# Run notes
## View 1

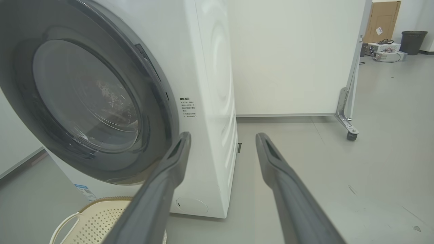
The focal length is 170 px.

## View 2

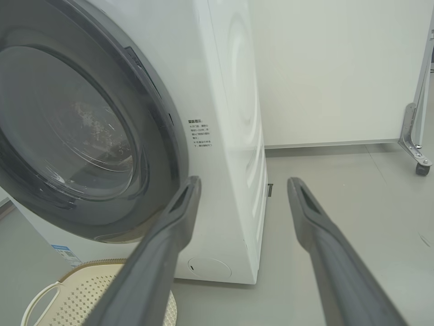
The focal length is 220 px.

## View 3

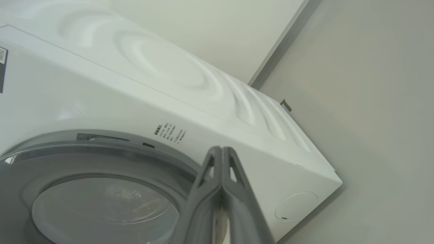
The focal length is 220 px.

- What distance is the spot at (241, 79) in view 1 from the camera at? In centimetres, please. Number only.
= 88.0
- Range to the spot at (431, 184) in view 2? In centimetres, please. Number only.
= 68.3
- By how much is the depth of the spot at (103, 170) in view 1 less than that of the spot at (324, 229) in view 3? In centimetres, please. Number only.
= 6.1
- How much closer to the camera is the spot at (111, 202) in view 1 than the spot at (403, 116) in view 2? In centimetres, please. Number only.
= 25.8
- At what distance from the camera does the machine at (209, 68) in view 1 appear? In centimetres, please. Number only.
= 36.3
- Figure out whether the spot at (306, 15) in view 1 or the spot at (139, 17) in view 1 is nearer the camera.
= spot at (139, 17) in view 1
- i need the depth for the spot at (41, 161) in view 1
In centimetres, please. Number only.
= 101.2
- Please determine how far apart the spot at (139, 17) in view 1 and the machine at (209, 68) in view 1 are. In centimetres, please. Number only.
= 15.6
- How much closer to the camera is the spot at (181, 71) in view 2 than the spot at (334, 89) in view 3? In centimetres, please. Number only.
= 30.1
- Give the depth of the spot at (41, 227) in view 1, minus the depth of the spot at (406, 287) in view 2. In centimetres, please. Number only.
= 16.3
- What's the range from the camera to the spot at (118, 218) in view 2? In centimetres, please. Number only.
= 39.4
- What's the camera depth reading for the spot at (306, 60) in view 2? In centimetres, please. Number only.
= 75.5
